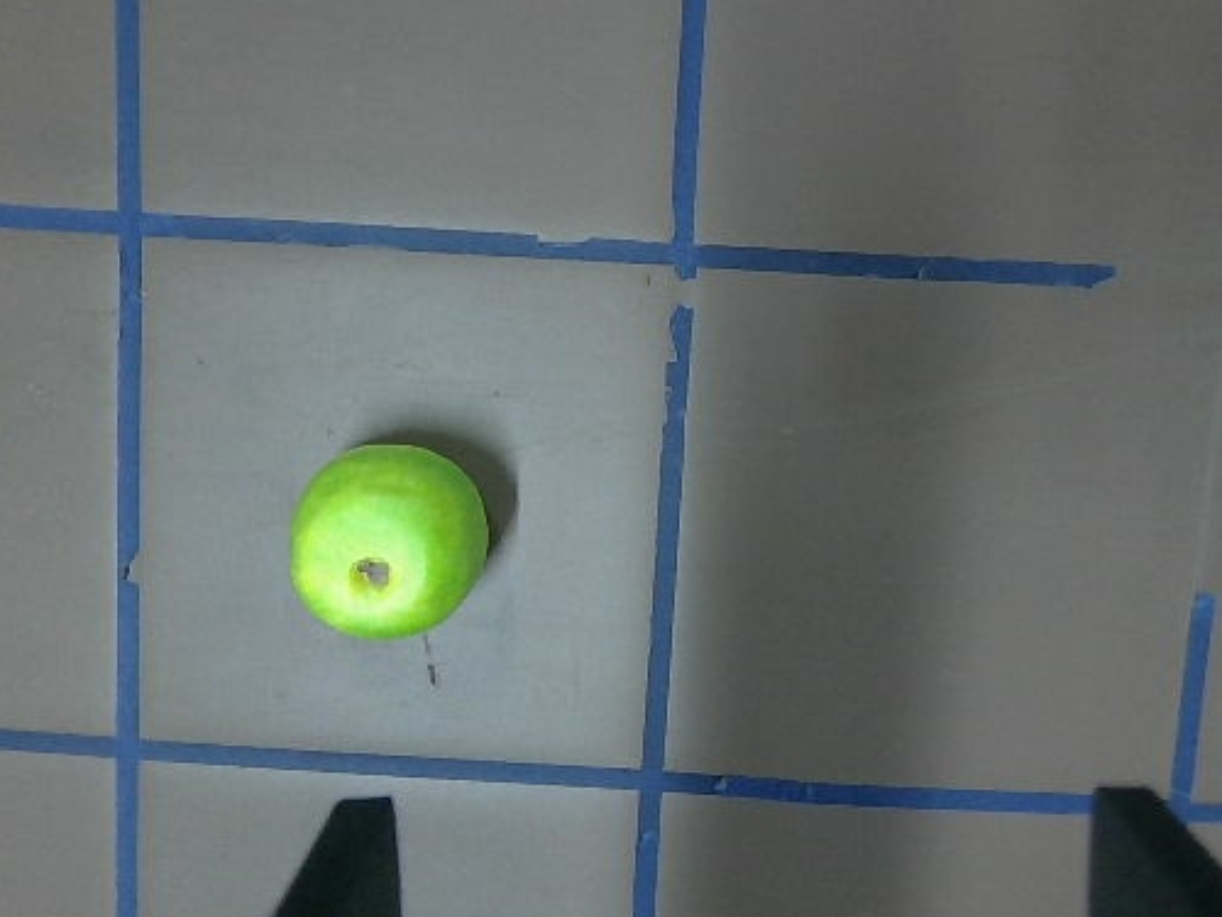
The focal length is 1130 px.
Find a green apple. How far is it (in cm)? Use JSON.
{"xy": [389, 536], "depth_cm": 43.8}
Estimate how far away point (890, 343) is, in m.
0.490
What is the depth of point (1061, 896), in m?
0.521
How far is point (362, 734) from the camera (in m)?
0.518
